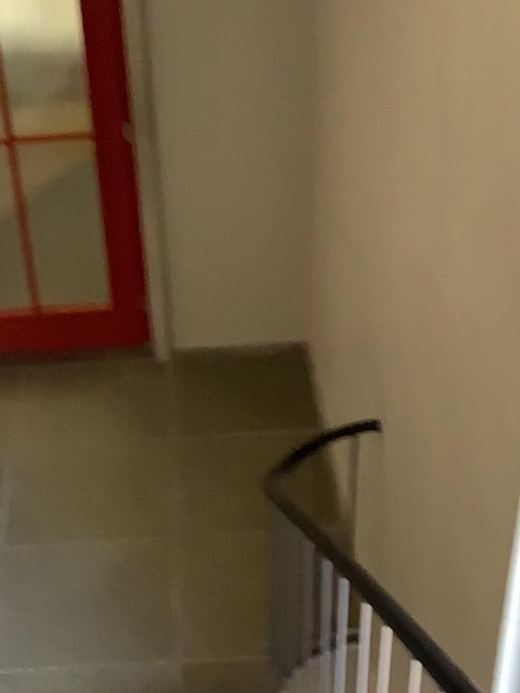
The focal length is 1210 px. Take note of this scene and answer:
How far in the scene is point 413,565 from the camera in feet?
11.1

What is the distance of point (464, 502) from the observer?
8.73ft

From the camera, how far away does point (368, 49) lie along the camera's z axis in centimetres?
382

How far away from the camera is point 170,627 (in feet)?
14.5

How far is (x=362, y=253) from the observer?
4144 millimetres

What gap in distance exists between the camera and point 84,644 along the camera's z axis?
4349 millimetres

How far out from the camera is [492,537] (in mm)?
2391

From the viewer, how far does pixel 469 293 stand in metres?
2.53
